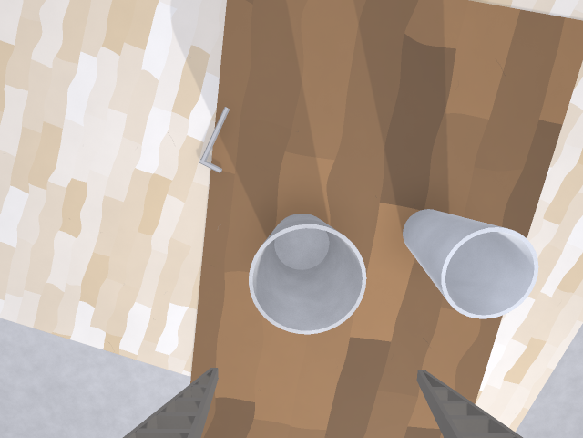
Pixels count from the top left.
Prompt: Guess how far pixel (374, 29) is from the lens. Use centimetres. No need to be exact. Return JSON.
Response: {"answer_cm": 30}

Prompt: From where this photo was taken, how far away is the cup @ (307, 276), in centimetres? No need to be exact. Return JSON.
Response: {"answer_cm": 34}

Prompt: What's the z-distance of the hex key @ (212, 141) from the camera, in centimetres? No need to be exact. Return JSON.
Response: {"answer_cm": 32}

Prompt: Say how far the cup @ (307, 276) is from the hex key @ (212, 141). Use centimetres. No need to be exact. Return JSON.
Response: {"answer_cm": 16}

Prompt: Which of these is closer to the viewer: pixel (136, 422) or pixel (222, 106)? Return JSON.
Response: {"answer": "pixel (222, 106)"}

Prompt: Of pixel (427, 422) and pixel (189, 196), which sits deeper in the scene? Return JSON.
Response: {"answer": "pixel (427, 422)"}

